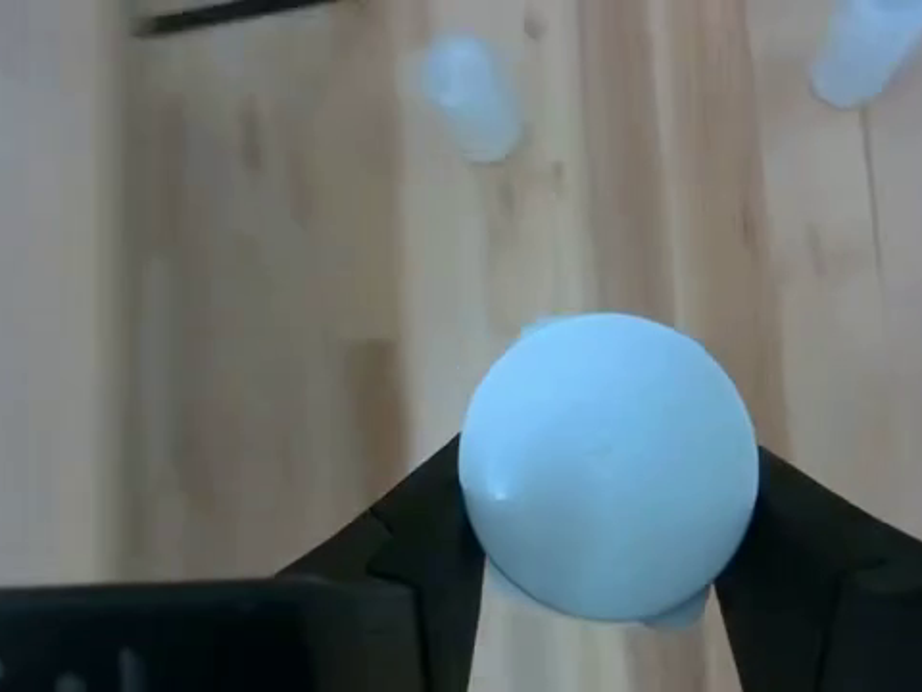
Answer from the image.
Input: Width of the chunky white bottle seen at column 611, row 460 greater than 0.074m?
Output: No
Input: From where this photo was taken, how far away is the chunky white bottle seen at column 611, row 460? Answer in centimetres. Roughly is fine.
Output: ~8cm
